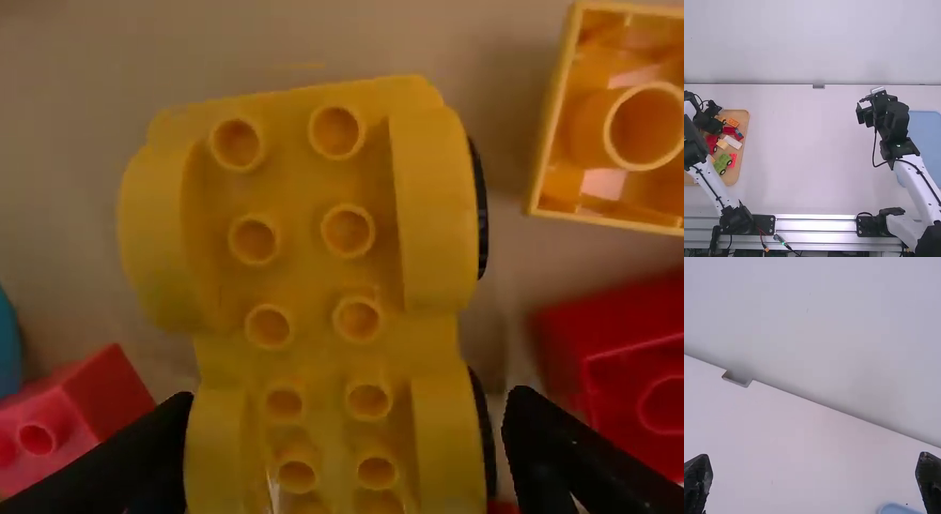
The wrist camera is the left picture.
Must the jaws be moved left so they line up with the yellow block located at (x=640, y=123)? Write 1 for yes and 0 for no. 0
